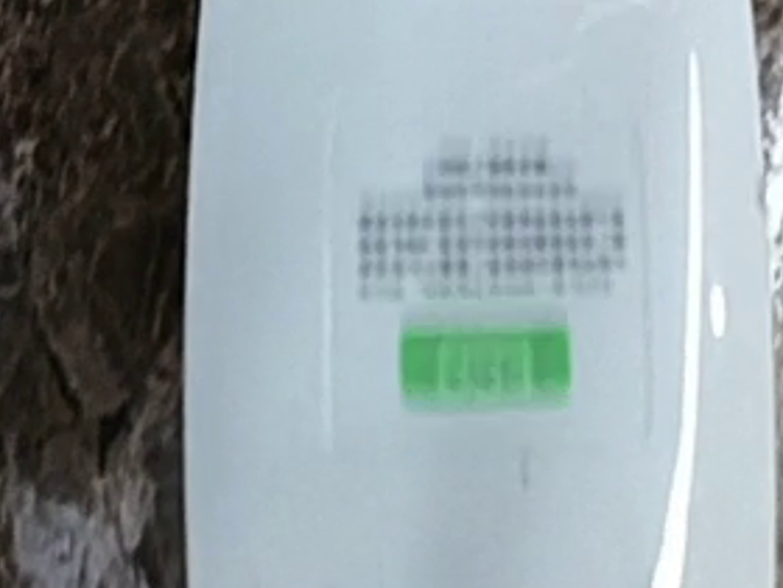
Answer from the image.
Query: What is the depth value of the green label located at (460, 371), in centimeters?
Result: 8.2 centimeters
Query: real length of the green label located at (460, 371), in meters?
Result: 0.015 meters
